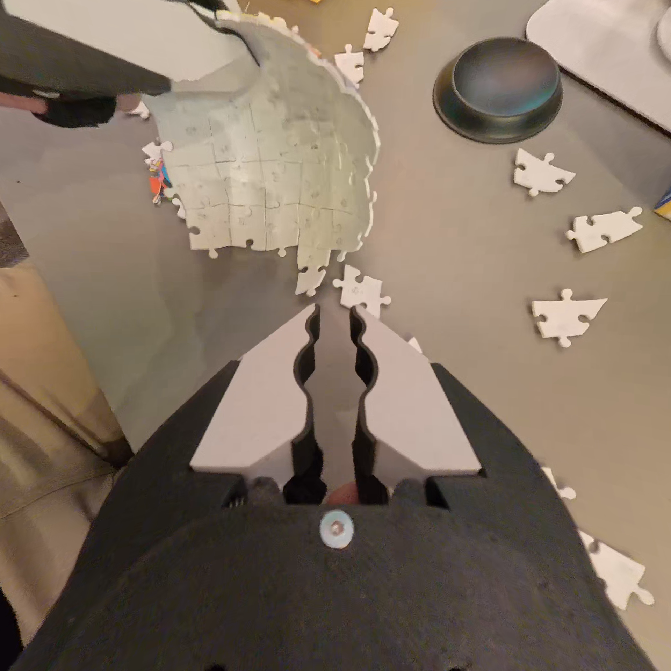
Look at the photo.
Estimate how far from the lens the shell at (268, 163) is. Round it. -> 18 cm
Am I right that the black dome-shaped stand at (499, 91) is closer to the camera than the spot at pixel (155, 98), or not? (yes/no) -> No
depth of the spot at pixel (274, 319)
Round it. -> 19 cm
